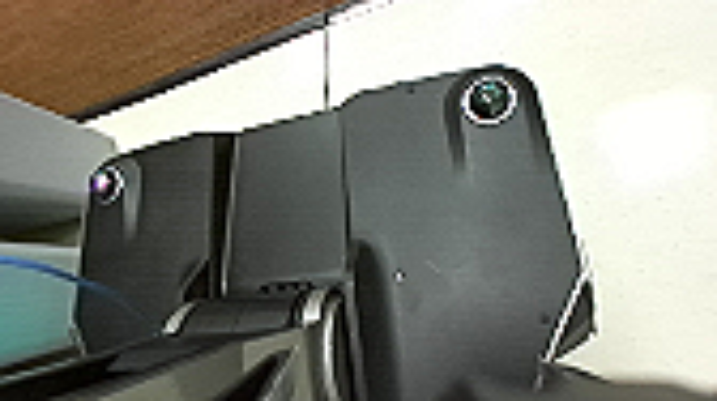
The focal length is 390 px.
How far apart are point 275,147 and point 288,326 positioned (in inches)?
11.04

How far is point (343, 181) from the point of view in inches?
19.02

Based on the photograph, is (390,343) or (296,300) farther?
(390,343)

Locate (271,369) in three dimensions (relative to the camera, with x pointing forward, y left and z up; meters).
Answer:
(0.121, 0.027, -0.053)

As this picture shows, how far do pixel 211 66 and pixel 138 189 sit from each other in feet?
1.563

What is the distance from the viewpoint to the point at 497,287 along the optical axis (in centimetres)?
39.0

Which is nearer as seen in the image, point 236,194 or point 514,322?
point 514,322

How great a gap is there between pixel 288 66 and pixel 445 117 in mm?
522

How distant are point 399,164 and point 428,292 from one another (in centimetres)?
14.6

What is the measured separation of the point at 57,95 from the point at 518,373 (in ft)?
4.197

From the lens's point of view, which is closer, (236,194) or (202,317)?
(202,317)

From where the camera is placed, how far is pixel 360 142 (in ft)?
1.515

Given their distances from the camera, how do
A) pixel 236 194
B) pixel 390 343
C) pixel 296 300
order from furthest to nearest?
1. pixel 236 194
2. pixel 390 343
3. pixel 296 300

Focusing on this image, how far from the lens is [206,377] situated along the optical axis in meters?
0.208

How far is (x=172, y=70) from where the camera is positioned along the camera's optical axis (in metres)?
0.947

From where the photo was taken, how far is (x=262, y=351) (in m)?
0.263

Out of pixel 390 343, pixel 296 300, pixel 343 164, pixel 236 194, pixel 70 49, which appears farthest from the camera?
pixel 70 49

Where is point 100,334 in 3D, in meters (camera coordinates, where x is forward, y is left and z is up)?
(0.529, 0.353, -0.185)

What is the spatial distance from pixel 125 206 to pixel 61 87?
2.462 ft

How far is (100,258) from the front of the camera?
1.815 ft

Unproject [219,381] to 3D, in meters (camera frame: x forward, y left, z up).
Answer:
(0.215, 0.077, -0.102)

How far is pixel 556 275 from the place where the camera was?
37.7 centimetres

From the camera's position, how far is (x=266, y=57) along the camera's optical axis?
0.876m
